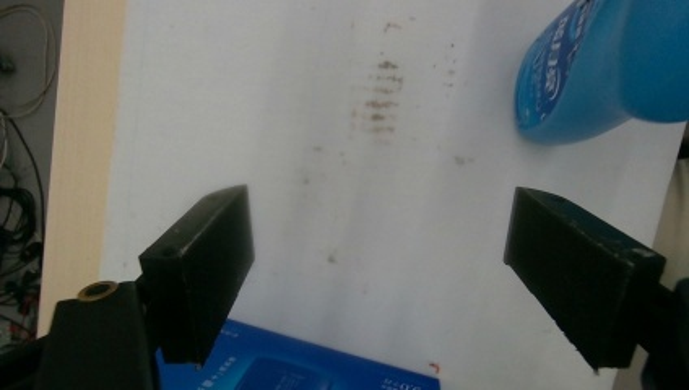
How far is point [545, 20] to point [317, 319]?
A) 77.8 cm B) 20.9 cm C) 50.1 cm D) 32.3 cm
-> D)
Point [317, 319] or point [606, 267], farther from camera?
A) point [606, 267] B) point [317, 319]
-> B)
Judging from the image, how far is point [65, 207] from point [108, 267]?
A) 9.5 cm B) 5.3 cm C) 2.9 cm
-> A)
